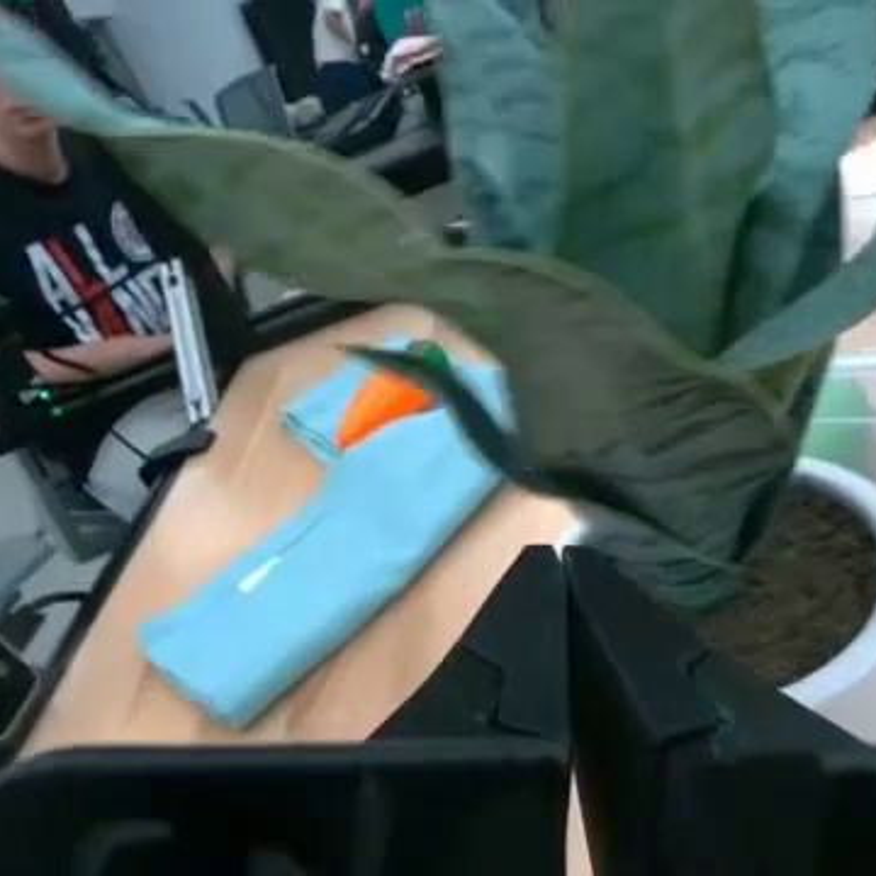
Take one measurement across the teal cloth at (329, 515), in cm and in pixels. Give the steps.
Physical span ≈ 19.0 cm
Opposite edges: (175, 688), (421, 414)
Span in pixels = √((421 − 175)² + (688 − 414)²) = 368 px
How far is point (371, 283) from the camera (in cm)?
13.2
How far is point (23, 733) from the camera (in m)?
0.368
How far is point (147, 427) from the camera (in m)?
0.792
